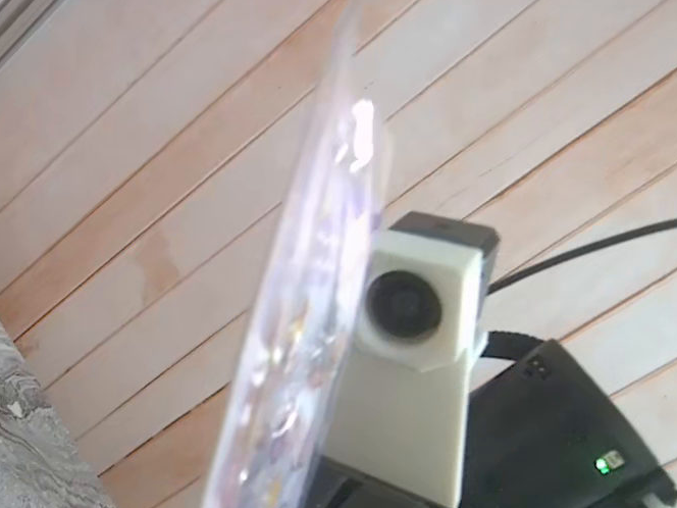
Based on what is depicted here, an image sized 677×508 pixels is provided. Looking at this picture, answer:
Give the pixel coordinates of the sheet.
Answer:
[280,392]

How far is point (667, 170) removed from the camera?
733 mm

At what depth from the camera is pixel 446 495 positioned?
22.8 centimetres

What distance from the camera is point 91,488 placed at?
2.160 ft

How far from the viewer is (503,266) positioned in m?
0.74

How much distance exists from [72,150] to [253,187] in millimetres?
206

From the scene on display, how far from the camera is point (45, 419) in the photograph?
0.65 metres

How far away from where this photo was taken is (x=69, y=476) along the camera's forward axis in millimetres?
636

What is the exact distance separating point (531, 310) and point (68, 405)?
0.49m

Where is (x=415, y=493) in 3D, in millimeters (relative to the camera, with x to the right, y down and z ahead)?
(22, 71, 227)

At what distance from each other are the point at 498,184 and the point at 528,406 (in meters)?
0.46

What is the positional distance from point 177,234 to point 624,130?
1.362 ft

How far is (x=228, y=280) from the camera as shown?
74.1 cm

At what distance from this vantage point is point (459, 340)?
209mm

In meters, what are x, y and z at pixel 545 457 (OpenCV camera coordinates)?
(0.072, 0.072, 0.284)
